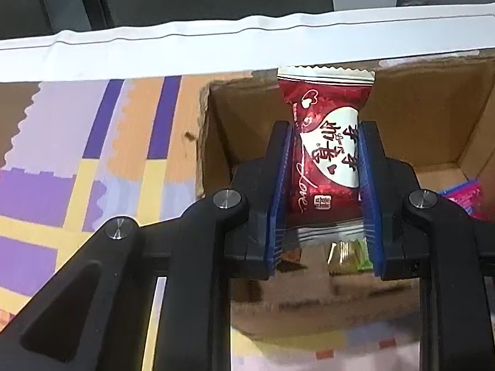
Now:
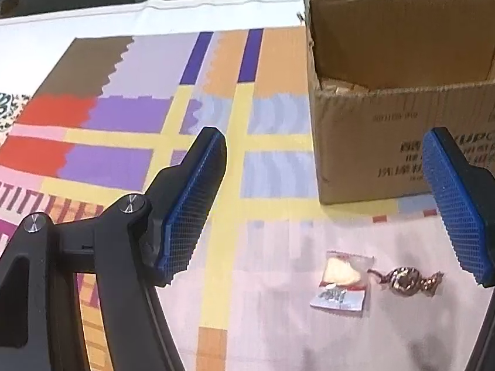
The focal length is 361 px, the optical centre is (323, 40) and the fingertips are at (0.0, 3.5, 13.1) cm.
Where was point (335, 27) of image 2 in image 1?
[251, 118]
